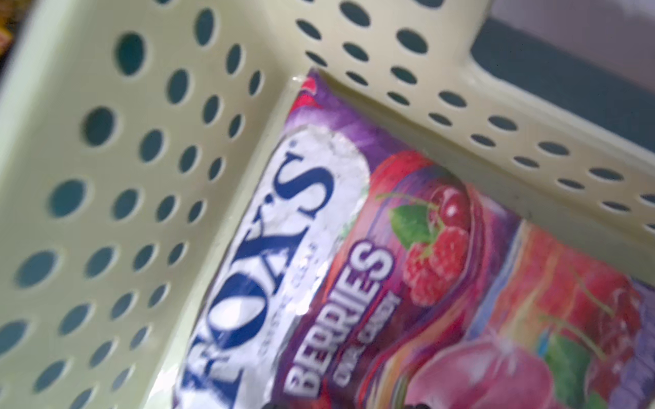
the surface at column 650, row 339 camera range: 0.095 metres
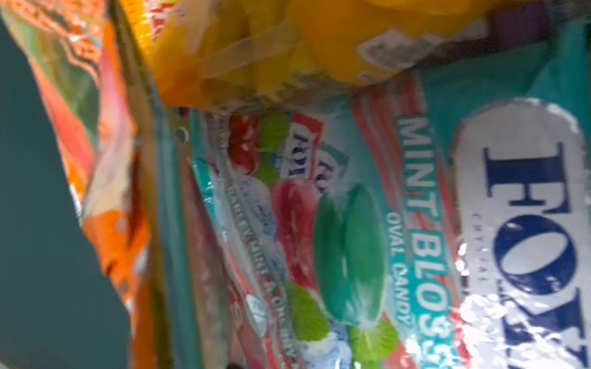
the surface at column 288, row 207 camera range: 0.205 metres
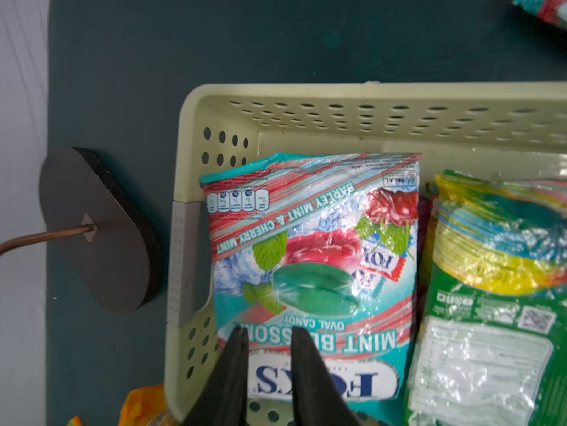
the surface at column 465, row 24 camera range: 0.155 metres
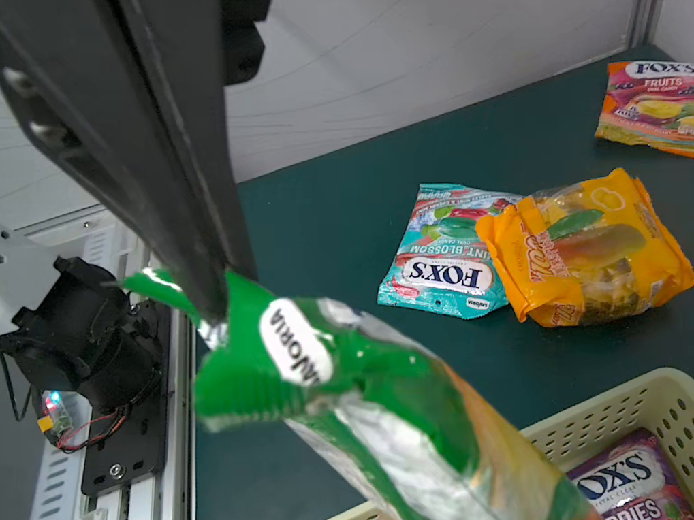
the surface at column 634, row 224 camera range: 0.410 metres
